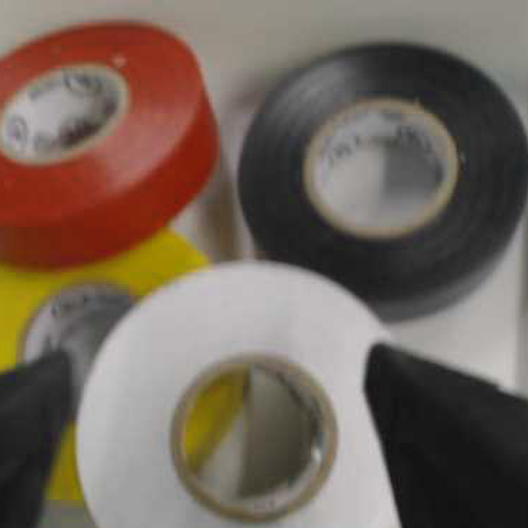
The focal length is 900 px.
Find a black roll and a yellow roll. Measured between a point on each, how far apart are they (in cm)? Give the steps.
Black roll: pixel (410, 273), depth ≈ 21.0 cm
Yellow roll: pixel (6, 298), depth ≈ 22.8 cm
Gap across the image ≈ 9.8 cm
Depth gap = 22.8 - 21.0 = 1.8 cm
Straight-line distance = √(gap across the image² + depth gap²) = √(9.8² + 1.8²) = 10.0 cm
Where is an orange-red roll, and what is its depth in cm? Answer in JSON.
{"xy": [53, 209], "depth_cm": 20.9}
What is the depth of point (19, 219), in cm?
21.1
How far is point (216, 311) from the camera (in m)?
0.19
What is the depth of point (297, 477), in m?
0.20
